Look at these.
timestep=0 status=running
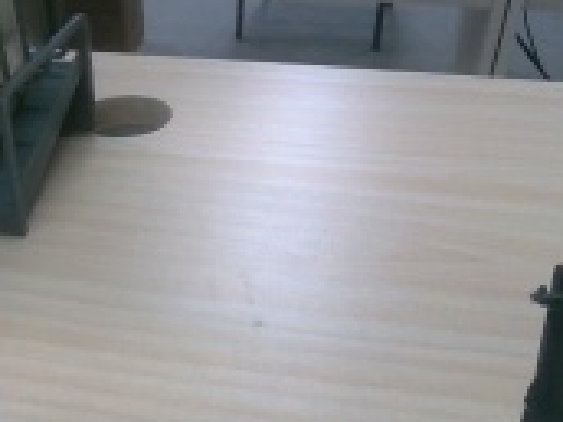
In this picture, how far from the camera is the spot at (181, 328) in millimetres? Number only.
239

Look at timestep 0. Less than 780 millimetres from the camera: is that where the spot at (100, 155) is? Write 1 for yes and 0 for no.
1

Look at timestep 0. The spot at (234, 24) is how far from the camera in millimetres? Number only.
2340

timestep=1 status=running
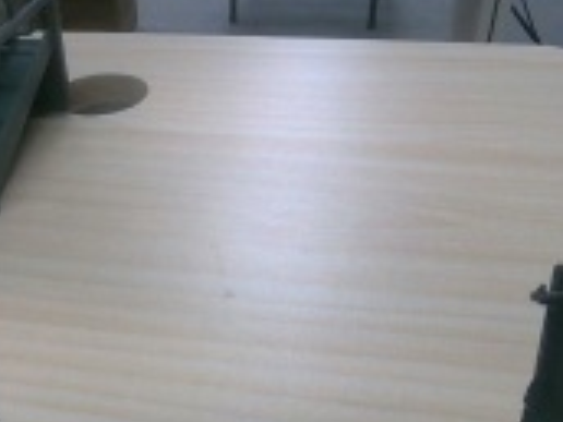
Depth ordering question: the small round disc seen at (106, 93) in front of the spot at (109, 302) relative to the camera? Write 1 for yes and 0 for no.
0

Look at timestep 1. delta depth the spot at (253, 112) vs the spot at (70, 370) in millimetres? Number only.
139

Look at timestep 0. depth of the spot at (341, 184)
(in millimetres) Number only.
321

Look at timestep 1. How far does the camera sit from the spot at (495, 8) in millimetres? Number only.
1525

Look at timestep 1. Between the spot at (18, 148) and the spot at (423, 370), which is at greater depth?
spot at (18, 148)

